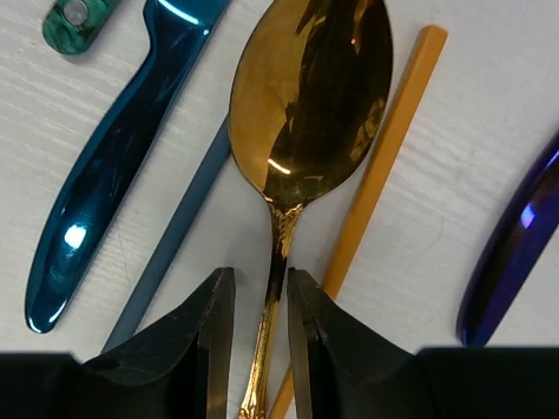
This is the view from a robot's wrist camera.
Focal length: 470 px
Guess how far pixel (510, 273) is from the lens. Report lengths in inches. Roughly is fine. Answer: 6 inches
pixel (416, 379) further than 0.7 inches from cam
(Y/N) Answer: Y
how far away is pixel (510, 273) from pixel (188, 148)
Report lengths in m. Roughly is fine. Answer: 0.11 meters
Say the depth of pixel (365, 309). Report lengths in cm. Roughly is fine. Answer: 16 centimeters
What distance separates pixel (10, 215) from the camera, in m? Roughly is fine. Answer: 0.14 meters
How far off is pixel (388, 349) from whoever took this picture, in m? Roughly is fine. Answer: 0.08 meters
